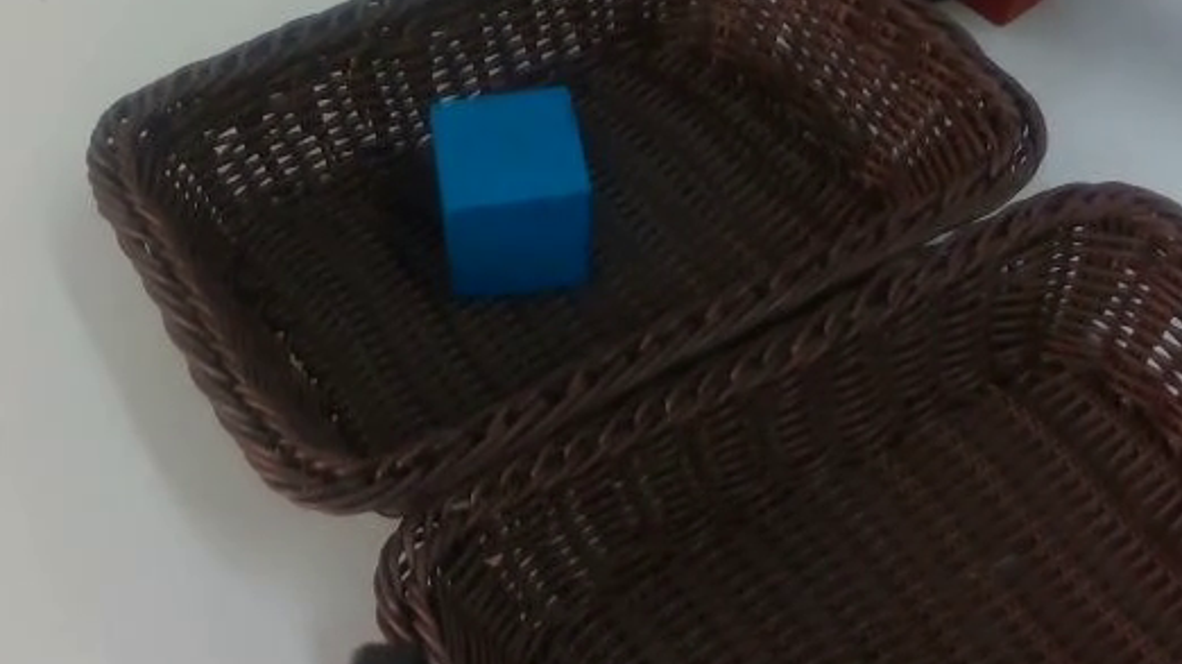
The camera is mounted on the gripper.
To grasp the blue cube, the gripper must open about 0.049 meters.
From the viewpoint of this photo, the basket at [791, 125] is 0.545 meters away.
